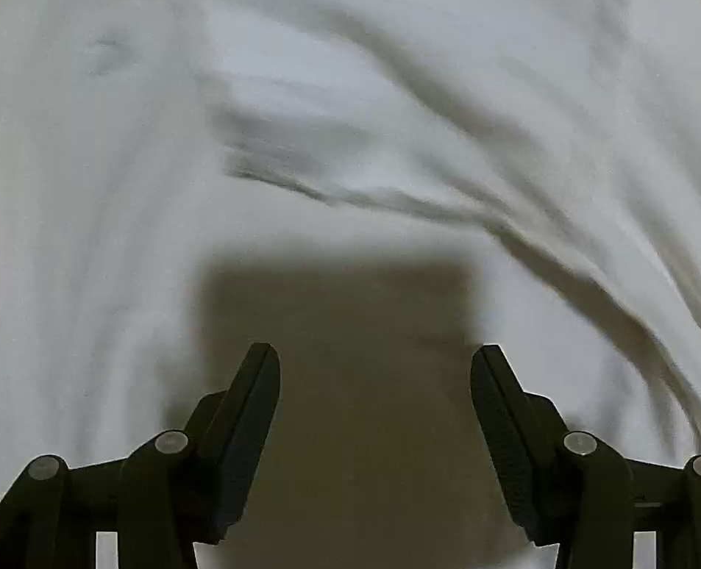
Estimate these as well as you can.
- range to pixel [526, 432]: 7.7 cm
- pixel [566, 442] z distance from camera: 7.0 cm
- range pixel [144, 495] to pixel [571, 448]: 7.6 cm
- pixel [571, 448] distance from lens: 6.9 cm
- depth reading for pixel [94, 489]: 7.3 cm
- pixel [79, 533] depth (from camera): 6.6 cm
